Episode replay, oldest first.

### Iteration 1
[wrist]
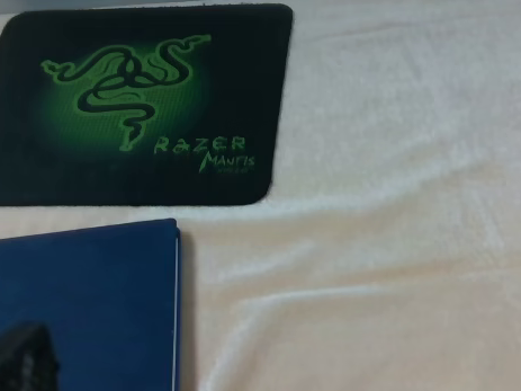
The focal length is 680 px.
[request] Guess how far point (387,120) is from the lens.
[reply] roughly 53.8 cm

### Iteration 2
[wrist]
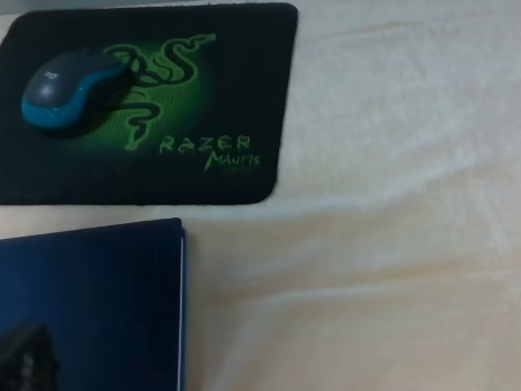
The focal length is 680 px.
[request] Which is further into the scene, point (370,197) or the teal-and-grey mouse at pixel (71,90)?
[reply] the teal-and-grey mouse at pixel (71,90)
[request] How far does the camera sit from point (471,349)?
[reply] roughly 39.1 cm
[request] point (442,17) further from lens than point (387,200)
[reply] yep
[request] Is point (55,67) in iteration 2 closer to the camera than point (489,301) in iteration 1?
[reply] nope
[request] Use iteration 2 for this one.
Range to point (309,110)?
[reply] roughly 55.6 cm

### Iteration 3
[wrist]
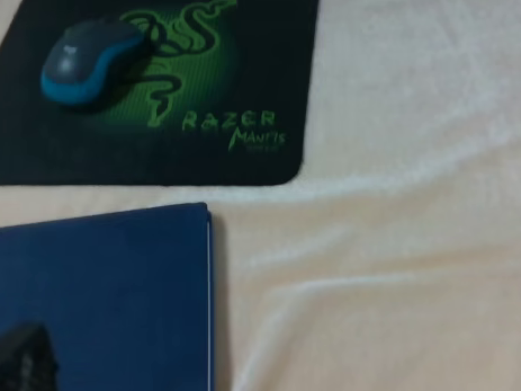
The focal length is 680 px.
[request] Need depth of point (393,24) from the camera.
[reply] roughly 57.0 cm
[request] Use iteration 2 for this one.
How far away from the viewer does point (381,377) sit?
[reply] roughly 38.7 cm
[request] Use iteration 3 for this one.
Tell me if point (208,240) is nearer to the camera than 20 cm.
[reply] nope
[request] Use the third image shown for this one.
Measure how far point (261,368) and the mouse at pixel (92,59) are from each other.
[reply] roughly 28.9 cm
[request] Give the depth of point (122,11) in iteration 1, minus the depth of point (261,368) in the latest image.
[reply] 29.2 cm
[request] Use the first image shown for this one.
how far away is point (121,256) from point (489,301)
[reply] roughly 23.7 cm
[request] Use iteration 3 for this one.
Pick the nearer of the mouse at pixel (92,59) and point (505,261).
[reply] point (505,261)
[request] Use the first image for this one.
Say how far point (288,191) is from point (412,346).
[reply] roughly 15.1 cm
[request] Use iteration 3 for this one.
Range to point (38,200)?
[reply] roughly 50.9 cm
